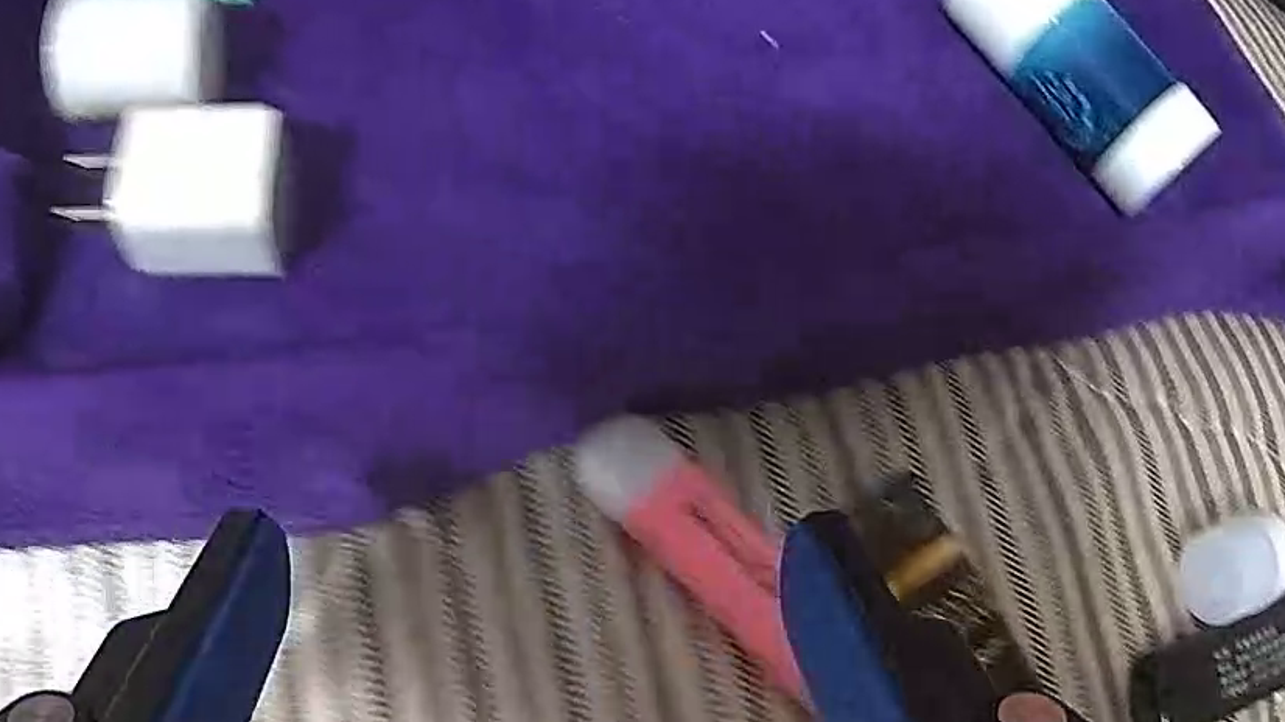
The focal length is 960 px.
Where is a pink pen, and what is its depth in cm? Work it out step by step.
Location: (693, 550)
Edges: (678, 585), (751, 515)
Apparent size = √((751 - 678)² + (585 - 515)²) = 101 px
Actual size ≈ 1.8 cm
Depth = focal length · actual size / apparent size = 960 · 1.8 / 101 = 17.1 cm
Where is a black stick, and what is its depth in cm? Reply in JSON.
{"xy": [1245, 658], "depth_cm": 15.3}
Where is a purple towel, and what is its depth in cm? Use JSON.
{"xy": [553, 75], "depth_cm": 21.6}
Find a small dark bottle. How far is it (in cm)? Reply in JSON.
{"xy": [926, 565], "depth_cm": 16.2}
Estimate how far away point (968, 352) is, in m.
0.188
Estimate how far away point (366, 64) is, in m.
0.212
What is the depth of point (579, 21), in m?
0.225
